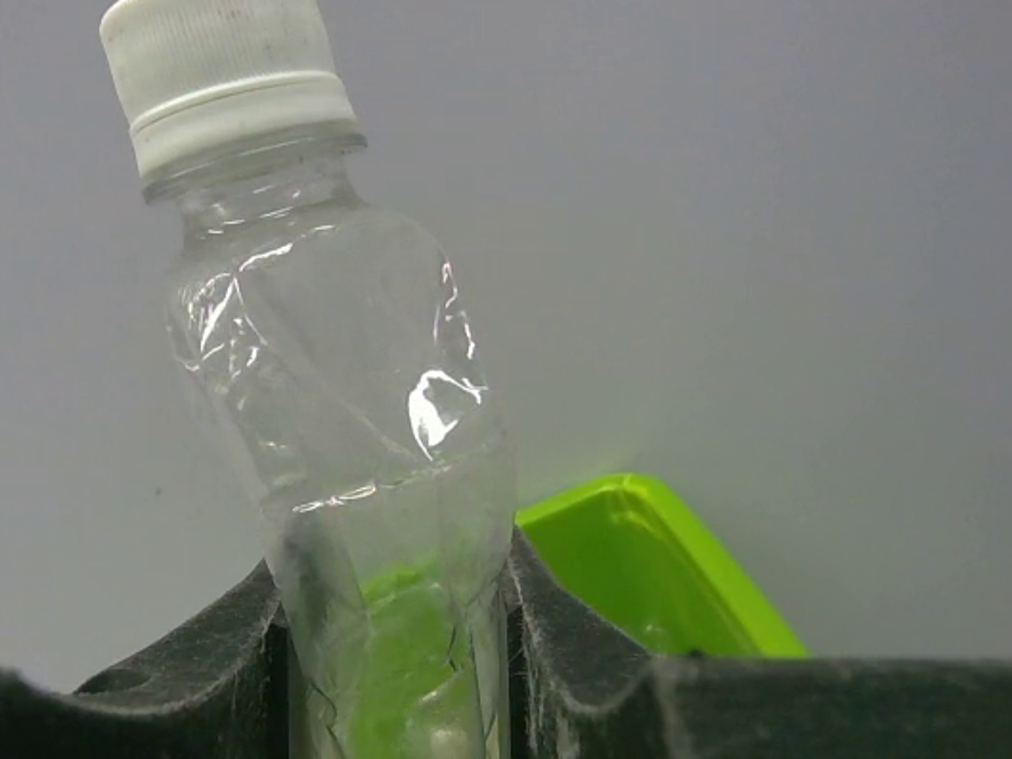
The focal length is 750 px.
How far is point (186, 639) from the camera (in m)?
0.090
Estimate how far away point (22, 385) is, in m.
0.480
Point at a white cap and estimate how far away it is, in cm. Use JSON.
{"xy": [219, 60], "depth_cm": 9.8}
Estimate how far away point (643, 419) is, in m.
0.503
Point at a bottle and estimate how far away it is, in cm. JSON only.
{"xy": [324, 346], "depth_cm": 10.8}
